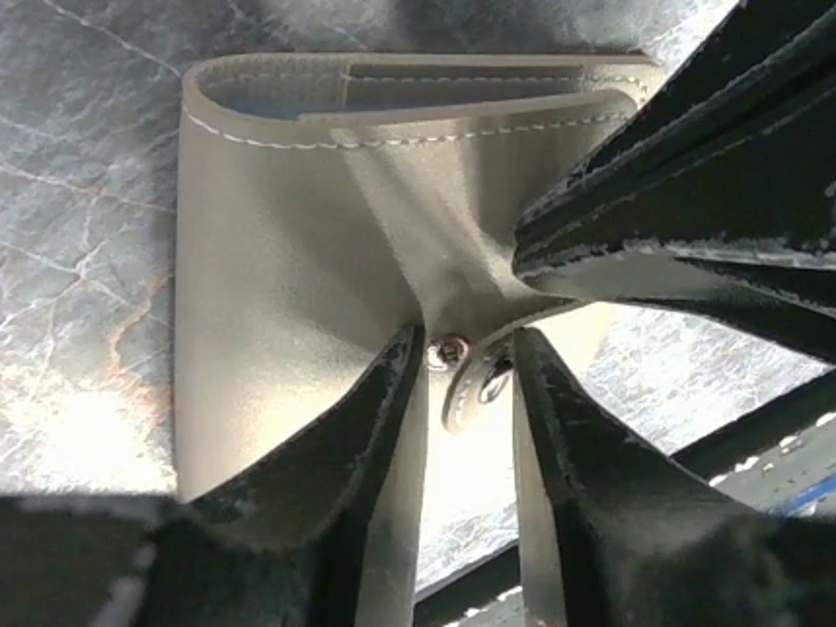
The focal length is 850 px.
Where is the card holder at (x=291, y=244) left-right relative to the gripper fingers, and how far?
Roughly 1.0 in left.
